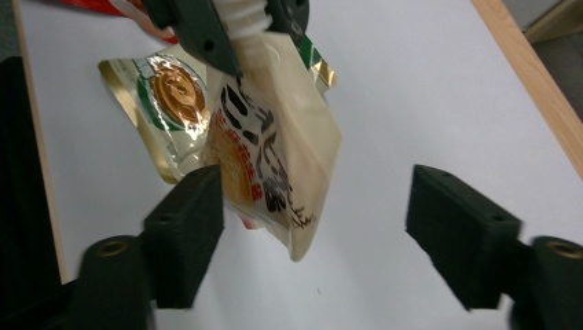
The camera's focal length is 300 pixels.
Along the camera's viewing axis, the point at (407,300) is 248 millimetres out.
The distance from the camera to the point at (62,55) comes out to 256 millimetres.
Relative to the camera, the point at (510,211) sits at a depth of 298 millimetres.
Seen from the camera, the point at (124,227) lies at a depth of 222 millimetres.
